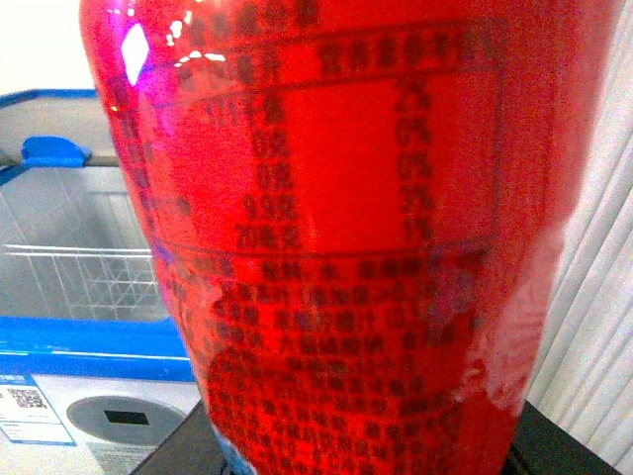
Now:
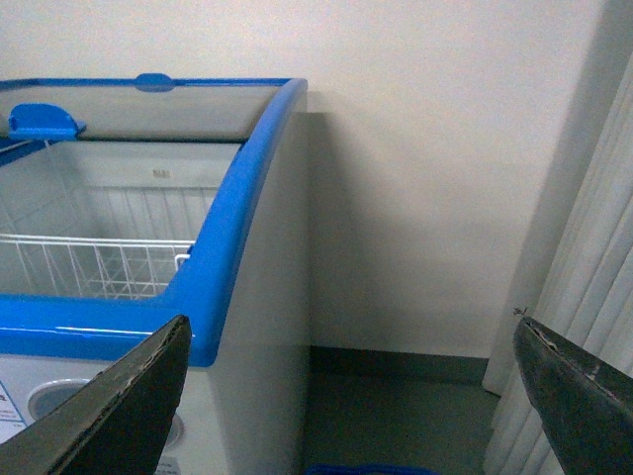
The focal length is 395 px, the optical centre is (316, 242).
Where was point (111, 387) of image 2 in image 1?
on the gripper
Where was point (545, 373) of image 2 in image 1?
on the gripper
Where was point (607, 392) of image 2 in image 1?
on the gripper
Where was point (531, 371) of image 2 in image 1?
on the gripper
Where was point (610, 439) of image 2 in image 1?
on the gripper
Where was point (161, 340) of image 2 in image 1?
on the gripper
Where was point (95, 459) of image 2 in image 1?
on the gripper
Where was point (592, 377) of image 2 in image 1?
on the gripper
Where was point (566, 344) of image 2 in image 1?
on the gripper
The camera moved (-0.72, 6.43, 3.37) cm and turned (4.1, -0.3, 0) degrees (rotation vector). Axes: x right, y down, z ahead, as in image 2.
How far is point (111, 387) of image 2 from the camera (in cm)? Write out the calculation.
In image 1: it moves with the camera, so can't triangulate
Estimated depth ≈ 7.2 cm
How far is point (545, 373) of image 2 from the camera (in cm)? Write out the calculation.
In image 1: it moves with the camera, so can't triangulate
Estimated depth ≈ 8.7 cm
